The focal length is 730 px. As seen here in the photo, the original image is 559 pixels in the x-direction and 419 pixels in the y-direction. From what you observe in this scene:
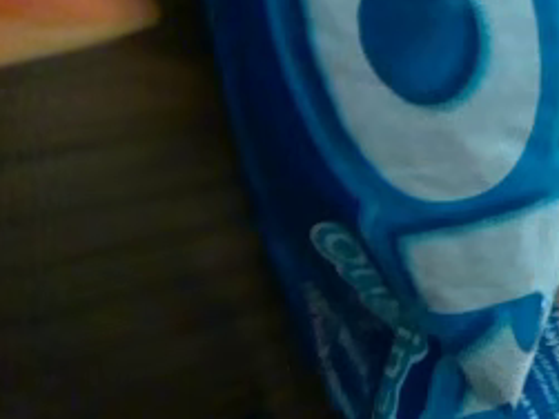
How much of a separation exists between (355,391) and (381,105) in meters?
0.036

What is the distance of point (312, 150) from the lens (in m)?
0.080

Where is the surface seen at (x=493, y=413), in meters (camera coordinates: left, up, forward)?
(-0.024, -0.023, 0.080)

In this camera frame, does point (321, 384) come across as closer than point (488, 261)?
No

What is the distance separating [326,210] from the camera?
82 millimetres

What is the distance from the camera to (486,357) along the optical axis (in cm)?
7.9

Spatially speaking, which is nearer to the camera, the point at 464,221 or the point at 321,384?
the point at 464,221

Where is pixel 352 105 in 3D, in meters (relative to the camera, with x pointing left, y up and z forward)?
(-0.008, 0.011, 0.076)

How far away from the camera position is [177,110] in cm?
8.5

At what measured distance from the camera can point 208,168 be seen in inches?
3.49

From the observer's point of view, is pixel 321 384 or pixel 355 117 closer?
pixel 355 117

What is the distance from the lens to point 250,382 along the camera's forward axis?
97 mm

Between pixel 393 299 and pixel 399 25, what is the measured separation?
0.100ft

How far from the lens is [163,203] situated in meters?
0.086

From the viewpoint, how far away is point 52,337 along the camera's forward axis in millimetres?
81

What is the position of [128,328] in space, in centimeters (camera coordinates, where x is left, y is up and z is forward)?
(1.7, -1.4, 8.6)

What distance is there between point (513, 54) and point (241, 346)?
0.165 feet

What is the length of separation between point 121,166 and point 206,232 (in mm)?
14

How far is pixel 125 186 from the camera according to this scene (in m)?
0.083

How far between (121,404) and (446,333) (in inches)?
1.53
